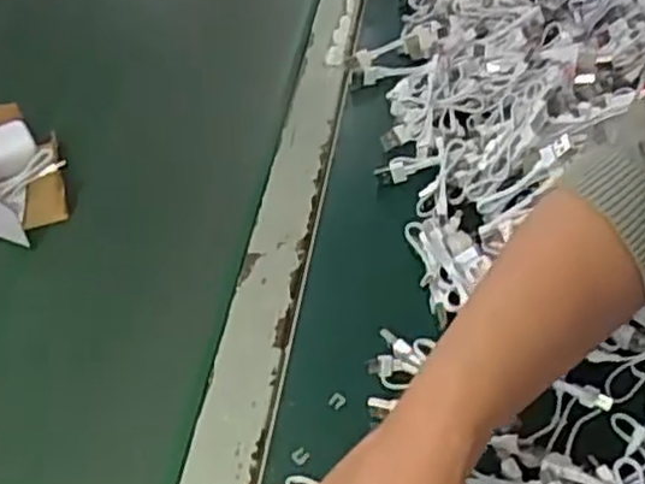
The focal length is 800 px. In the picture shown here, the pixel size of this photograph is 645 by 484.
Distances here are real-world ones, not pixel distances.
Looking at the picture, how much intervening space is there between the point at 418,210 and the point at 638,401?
184mm

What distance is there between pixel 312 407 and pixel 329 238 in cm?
13.0

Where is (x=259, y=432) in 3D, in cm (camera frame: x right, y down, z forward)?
(-3.5, 10.5, 44.0)

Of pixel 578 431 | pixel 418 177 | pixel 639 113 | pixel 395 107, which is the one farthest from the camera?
pixel 395 107

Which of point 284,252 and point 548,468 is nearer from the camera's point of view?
point 548,468

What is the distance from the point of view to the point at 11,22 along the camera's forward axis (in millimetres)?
856

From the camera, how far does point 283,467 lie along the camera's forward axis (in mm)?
421

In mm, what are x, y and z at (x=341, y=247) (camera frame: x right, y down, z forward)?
(12, 4, 531)

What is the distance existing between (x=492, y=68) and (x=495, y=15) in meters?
0.060

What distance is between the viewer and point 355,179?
57.5 cm

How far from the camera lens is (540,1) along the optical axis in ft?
1.982

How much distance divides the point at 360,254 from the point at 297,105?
0.556 feet

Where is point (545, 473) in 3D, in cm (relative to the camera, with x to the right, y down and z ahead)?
(10.7, 11.2, 39.4)

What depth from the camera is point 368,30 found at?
0.726 metres

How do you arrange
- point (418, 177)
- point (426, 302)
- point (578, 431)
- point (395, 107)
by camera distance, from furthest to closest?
point (395, 107) > point (418, 177) > point (426, 302) > point (578, 431)

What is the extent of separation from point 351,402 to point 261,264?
123 millimetres

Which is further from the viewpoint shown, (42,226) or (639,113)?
(42,226)

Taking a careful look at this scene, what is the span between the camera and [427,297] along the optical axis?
0.484 meters

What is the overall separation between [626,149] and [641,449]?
154 millimetres

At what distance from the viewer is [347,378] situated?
17.97 inches

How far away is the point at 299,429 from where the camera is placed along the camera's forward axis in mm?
437

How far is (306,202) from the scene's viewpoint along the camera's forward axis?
22.37 inches
